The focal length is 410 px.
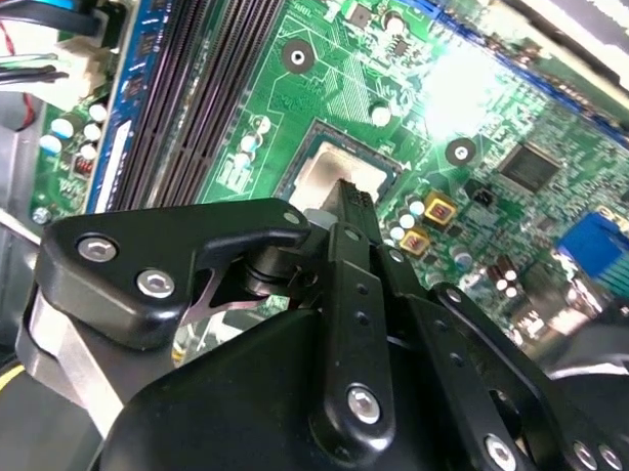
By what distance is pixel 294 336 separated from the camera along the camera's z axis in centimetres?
7.9

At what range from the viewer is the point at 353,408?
62mm

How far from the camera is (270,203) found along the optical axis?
0.378ft

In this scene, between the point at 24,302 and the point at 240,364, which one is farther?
the point at 24,302

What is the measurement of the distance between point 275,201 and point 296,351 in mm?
52

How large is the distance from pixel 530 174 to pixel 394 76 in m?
0.072

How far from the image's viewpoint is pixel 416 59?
148 millimetres

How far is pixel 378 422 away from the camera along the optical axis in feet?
0.204

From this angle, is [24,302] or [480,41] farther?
[24,302]

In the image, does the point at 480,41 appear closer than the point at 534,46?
No

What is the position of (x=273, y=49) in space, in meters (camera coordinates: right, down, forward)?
(-0.015, -0.069, 0.149)

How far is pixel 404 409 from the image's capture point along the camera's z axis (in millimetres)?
75

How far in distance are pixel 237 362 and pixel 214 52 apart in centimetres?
12.2

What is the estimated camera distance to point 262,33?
14.4cm

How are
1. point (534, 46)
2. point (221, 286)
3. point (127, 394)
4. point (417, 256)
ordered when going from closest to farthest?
1. point (127, 394)
2. point (534, 46)
3. point (221, 286)
4. point (417, 256)

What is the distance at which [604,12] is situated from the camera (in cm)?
7.7

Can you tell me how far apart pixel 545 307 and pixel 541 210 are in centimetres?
4.3

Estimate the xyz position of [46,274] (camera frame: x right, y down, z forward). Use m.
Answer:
(-0.045, 0.007, 0.068)

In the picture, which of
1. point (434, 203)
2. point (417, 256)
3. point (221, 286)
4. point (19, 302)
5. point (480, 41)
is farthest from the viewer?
point (19, 302)

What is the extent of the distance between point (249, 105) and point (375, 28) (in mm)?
55

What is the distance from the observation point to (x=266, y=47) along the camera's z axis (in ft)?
0.486

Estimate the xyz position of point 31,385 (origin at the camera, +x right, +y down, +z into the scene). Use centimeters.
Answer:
(-17.0, 9.0, 24.1)

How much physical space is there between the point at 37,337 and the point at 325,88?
0.404ft
